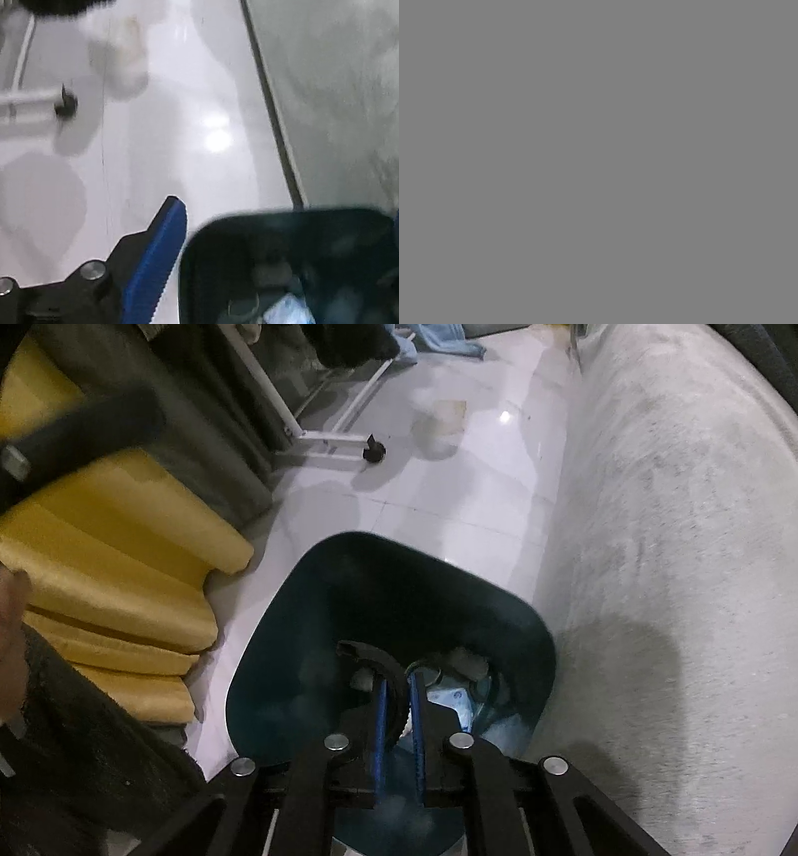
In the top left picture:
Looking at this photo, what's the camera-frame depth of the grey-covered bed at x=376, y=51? The depth is 30.2 cm.
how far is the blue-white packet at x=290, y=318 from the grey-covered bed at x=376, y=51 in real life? Roughly 40.1 cm in a straight line.
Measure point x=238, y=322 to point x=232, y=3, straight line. Somewhere around 73.4 cm.
